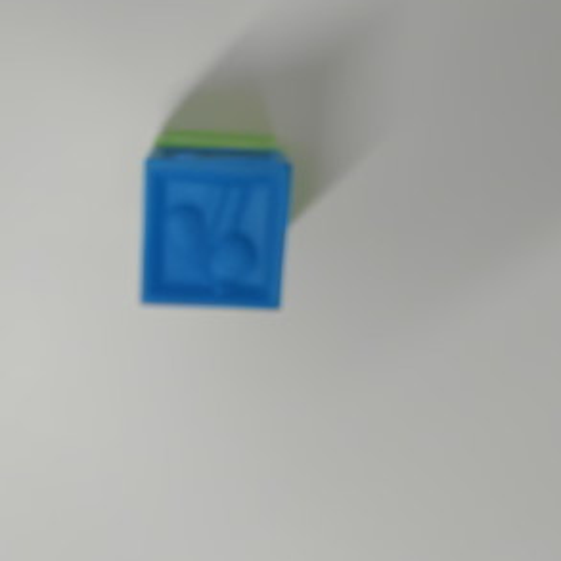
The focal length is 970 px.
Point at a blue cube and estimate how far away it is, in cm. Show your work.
Position in the image: (215, 201)
Opposite edges: (146, 224), (286, 229)
Apparent span = sqrt((286 - 146)^2 + (229 - 224)^2) = 140 px
Physical span: about 5.1 cm
Depth = focal length * physical span / apparent span = 970 * 5.1 / 140 = 35.3 cm
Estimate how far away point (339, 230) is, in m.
0.460
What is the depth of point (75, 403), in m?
0.488
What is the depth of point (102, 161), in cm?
45.2
